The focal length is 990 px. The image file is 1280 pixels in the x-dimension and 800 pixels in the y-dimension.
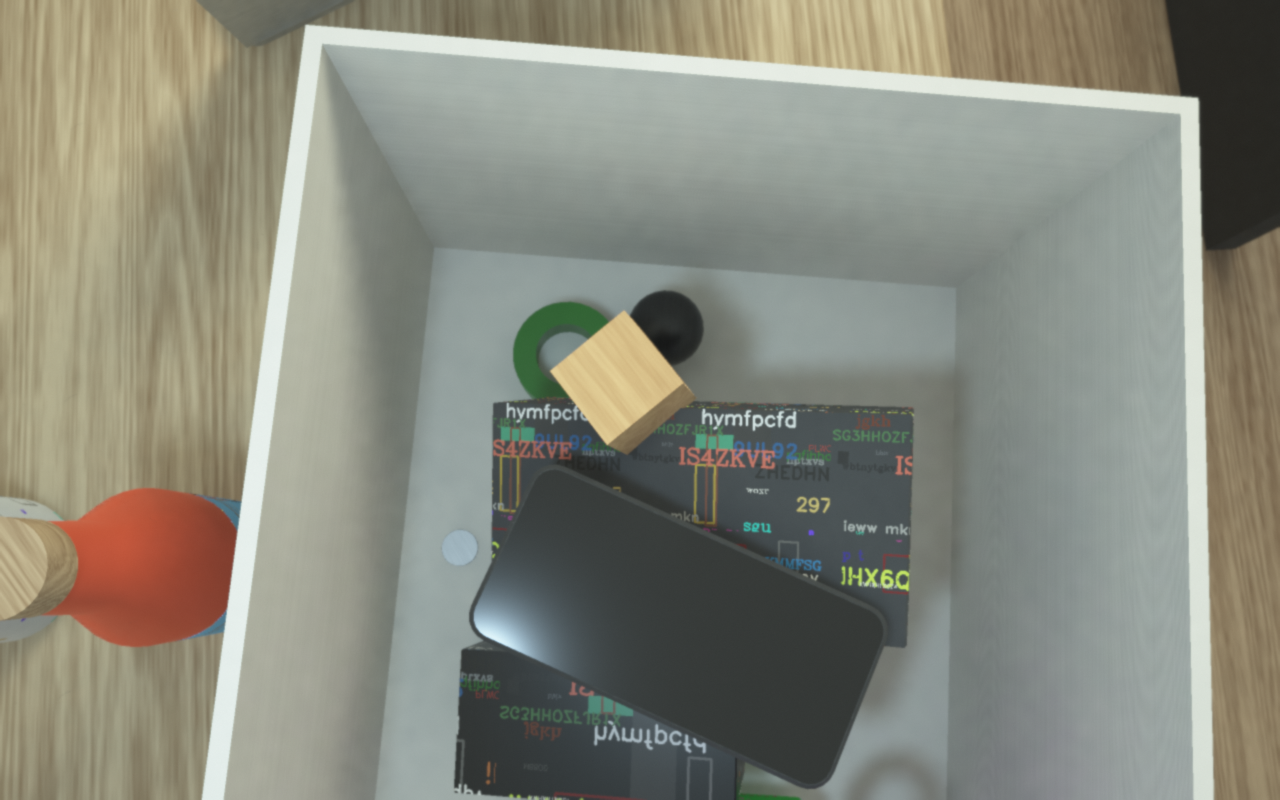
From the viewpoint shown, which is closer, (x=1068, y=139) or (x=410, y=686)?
(x=1068, y=139)

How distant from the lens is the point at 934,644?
51.7cm

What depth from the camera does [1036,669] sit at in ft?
1.35

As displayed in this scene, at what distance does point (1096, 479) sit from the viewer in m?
0.37

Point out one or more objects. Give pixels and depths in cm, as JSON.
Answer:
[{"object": "block", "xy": [622, 384], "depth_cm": 36.2}, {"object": "bottle", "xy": [126, 566], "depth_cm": 33.4}]

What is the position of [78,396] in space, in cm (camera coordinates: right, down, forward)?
(-29.7, -0.2, 52.6)

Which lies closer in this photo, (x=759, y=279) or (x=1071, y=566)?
(x=1071, y=566)

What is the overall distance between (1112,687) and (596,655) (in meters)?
0.18

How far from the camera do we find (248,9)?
0.47 m

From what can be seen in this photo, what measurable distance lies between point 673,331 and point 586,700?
18.3 cm

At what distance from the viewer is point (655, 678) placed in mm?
356

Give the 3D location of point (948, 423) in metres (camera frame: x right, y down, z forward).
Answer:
(0.167, 0.013, 0.536)

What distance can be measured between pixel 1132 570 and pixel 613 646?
0.600ft

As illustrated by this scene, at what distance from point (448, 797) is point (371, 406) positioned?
208 millimetres

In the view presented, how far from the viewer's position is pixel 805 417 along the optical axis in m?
0.37

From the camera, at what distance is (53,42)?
0.56 meters

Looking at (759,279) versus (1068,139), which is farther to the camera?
(759,279)

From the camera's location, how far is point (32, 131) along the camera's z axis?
21.57 inches
